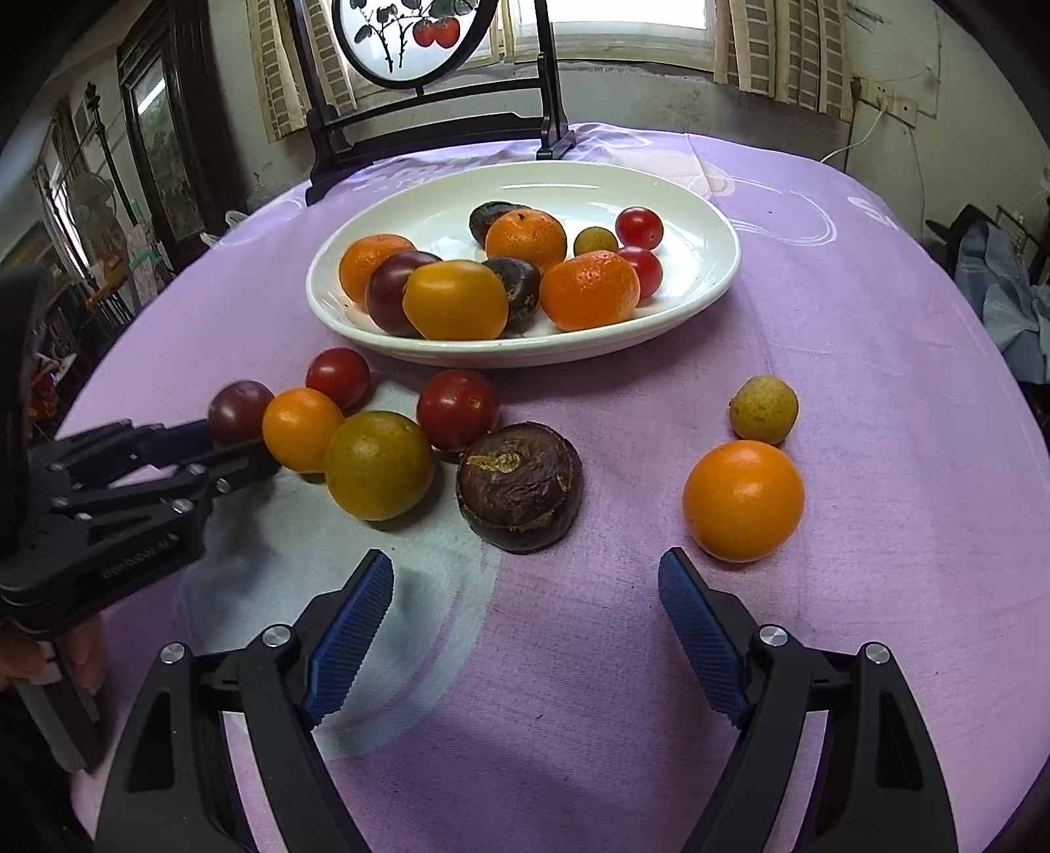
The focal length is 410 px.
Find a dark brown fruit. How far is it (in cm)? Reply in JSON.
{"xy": [519, 478], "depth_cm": 12.0}
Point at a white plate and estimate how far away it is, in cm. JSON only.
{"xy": [697, 252], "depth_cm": 20.6}
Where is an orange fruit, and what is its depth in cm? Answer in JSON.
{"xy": [745, 493], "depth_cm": 9.9}
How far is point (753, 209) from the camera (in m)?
0.258
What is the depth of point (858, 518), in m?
0.113
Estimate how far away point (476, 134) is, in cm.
39.2
